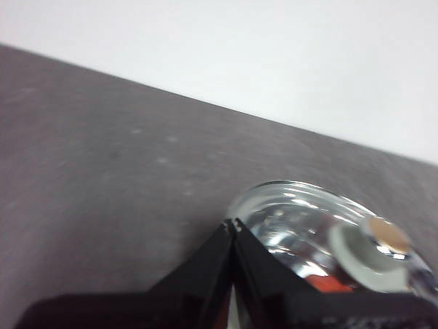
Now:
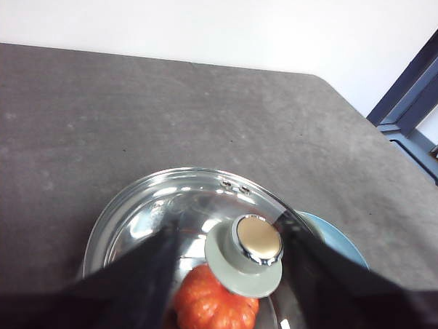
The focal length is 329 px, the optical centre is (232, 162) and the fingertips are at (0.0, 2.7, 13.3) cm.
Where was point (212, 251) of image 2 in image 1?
[340, 247]
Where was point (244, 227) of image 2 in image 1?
[373, 223]
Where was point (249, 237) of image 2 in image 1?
[378, 231]
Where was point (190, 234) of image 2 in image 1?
[300, 260]
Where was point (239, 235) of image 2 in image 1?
[369, 228]
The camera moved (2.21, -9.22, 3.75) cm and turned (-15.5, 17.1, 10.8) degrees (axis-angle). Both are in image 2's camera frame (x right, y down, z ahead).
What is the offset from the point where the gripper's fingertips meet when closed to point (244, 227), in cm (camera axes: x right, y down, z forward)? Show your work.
Same point in image 1: (373, 223)
Lens distortion: small
Without the rotation = (373, 223) rotated by (15.5, -17.1, -10.8) degrees = (267, 115)
Shift in y = 115 - 227 = -112 px
Pixels from centre = 115 - 162 = -47 px
Depth = (focal length × move down - pixels from centre × move ahead) / shift = (329 × (-9.22) - (-47) × 3.75) / (-112) = (-3033.38 - (-176.25)) / (-112) = -2857.13 / (-112) = 25.5 cm
Right of the camera = (x - centre x) × depth / focal length = (244 - 232) × 25.5 / 329 = 0.9 cm
Down from the camera = (y - centre y) × depth / focal length = (227 - 162) × 25.5 / 329 = 5.0 cm
Offset = (right, down, depth) - fingertips = (0.9, 5.0, 25.5) - (0.0, 2.7, 13.3) = (0.9, 2.3, 12.2) cm
Is that point where the fingertips would close? no
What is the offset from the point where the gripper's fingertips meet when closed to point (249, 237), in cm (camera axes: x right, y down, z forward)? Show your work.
Same point in image 1: (378, 231)
Lens distortion: small
Without the rotation = (378, 231) rotated by (15.5, -17.1, -10.8) degrees = (272, 122)
Shift in y = 122 - 237 = -115 px
Pixels from centre = 122 - 162 = -40 px
Depth = (focal length × move down - pixels from centre × move ahead) / shift = (329 × (-9.22) - (-40) × 3.75) / (-115) = (-3033.38 - (-150)) / (-115) = -2883.38 / (-115) = 25.1 cm
Right of the camera = (x - centre x) × depth / focal length = (249 - 232) × 25.1 / 329 = 1.3 cm
Down from the camera = (y - centre y) × depth / focal length = (237 - 162) × 25.1 / 329 = 5.7 cm
Offset = (right, down, depth) - fingertips = (1.3, 5.7, 25.1) - (0.0, 2.7, 13.3) = (1.3, 3.0, 11.8) cm
Is that point where the fingertips would close? no
